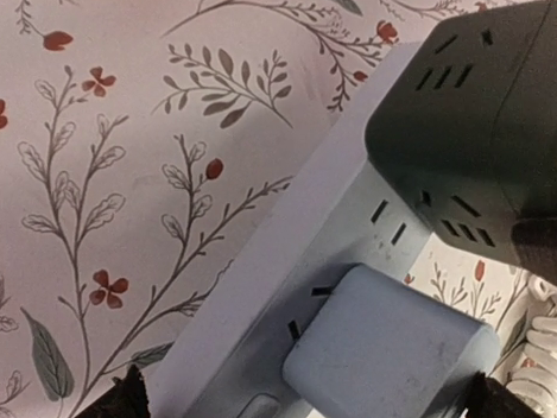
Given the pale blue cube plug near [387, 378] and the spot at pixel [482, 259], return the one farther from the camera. The spot at pixel [482, 259]
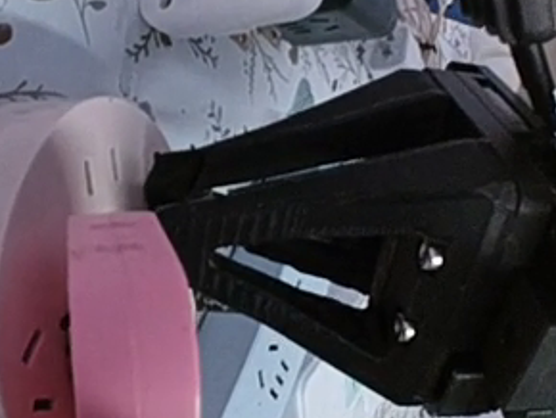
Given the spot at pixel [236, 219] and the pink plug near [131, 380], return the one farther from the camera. The spot at pixel [236, 219]
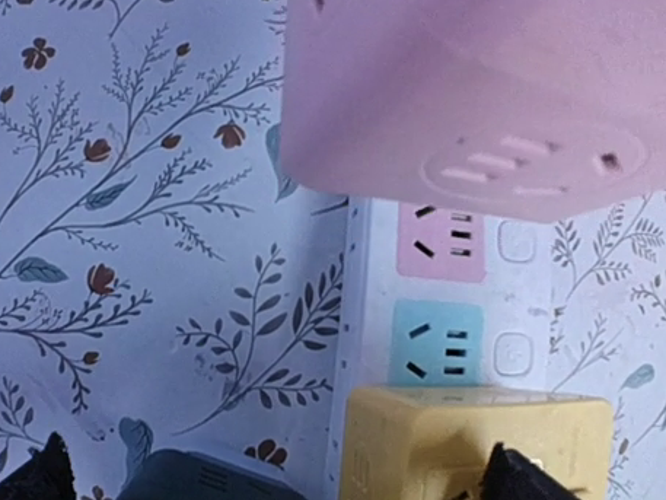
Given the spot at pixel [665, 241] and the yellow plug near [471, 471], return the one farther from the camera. The spot at pixel [665, 241]
